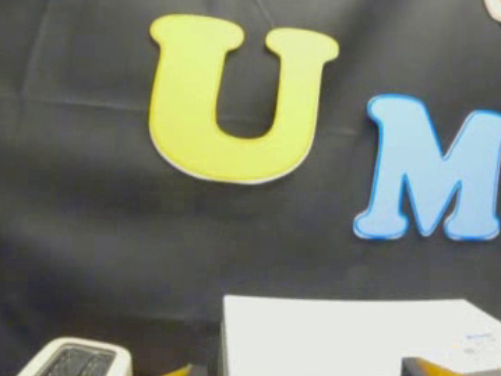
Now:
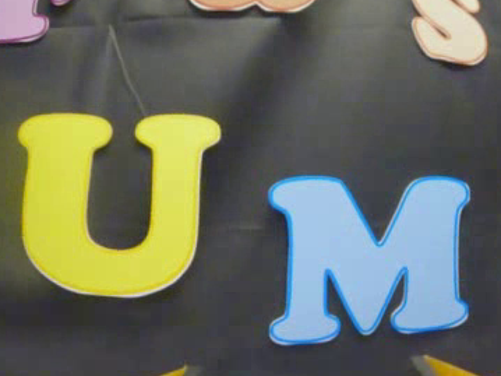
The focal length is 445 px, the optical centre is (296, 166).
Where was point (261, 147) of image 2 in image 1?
[358, 69]
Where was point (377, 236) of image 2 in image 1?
[443, 152]
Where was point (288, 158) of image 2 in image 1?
[379, 81]
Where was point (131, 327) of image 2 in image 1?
[236, 214]
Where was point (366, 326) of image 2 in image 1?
[426, 228]
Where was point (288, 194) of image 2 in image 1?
[383, 108]
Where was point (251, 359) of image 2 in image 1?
[335, 248]
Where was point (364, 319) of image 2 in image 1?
[425, 222]
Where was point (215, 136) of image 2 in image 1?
[334, 52]
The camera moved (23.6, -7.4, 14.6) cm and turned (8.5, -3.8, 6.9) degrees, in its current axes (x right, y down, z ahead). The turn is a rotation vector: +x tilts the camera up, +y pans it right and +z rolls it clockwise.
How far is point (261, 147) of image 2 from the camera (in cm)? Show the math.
In image 1: (358, 69)
Lens distortion: too large to triangulate
Depth by eye ≈ 75.4 cm
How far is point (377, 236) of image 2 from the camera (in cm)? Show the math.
In image 1: (443, 152)
Lens distortion: too large to triangulate
Depth by eye ≈ 75.0 cm
